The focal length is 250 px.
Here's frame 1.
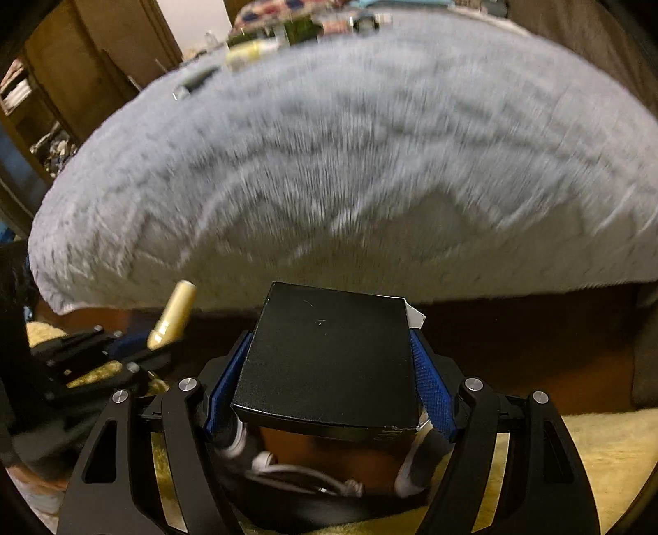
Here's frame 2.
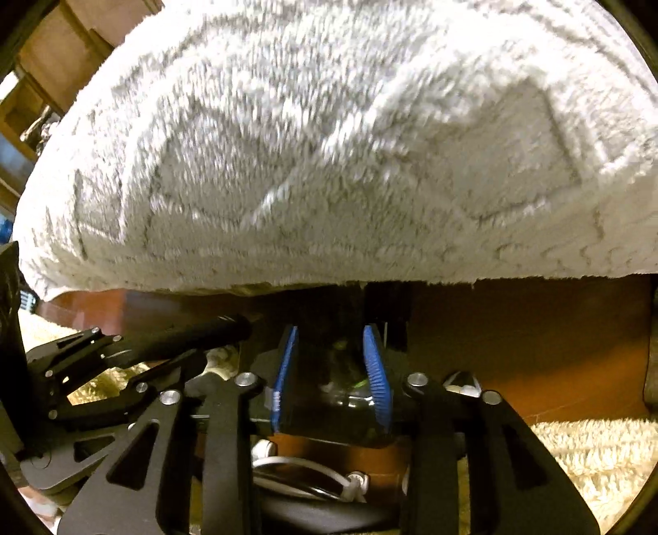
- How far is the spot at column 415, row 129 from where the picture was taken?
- Approximately 56 millimetres
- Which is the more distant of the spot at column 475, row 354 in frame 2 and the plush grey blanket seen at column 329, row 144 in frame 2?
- The spot at column 475, row 354 in frame 2
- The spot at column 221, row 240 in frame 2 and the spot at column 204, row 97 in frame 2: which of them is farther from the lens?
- The spot at column 221, row 240 in frame 2
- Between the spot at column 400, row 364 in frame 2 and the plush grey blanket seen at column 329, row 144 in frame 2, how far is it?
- Approximately 79 millimetres
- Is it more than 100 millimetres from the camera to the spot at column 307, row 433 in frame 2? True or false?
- True
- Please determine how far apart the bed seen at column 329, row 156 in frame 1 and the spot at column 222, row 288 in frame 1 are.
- Approximately 131 millimetres
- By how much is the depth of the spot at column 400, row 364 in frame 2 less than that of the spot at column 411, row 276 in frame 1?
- 66 millimetres
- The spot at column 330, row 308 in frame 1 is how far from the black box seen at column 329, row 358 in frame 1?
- Approximately 29 millimetres
